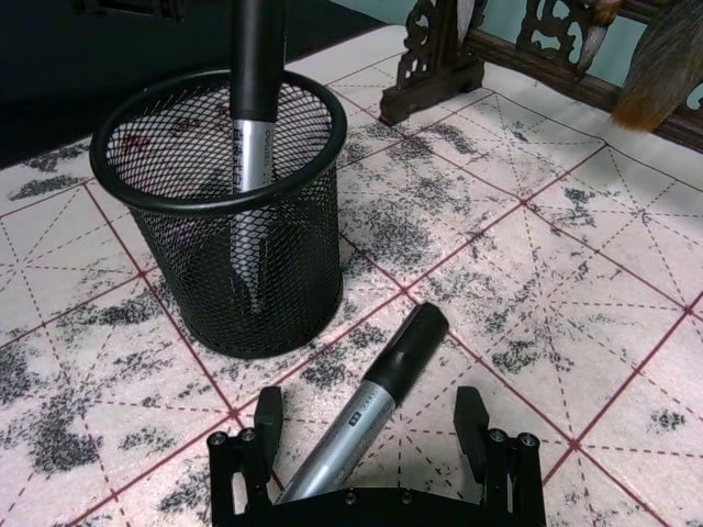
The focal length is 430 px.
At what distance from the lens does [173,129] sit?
19.3 centimetres

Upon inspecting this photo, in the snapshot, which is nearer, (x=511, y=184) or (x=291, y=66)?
(x=511, y=184)

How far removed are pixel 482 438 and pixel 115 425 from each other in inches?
5.69

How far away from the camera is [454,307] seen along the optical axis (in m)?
0.21

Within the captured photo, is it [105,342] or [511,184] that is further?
[511,184]

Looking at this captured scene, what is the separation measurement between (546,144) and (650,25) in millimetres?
116

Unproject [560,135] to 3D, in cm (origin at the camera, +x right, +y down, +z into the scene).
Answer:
(15.1, -9.2, 30.7)

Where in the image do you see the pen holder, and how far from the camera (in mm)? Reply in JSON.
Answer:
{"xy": [260, 276], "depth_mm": 156}

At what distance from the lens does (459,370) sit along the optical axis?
0.19 meters

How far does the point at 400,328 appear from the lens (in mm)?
189

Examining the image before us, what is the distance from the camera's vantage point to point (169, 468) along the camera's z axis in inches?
6.54

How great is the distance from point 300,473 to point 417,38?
0.27 metres

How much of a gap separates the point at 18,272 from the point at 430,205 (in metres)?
0.23

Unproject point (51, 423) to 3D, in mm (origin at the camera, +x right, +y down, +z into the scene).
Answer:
(-123, 66, 177)

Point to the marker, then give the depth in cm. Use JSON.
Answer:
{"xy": [379, 393], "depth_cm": 16.9}

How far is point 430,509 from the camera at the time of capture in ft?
0.33

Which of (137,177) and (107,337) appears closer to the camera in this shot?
(137,177)

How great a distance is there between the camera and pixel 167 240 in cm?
14.4

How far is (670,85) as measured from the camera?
189 mm
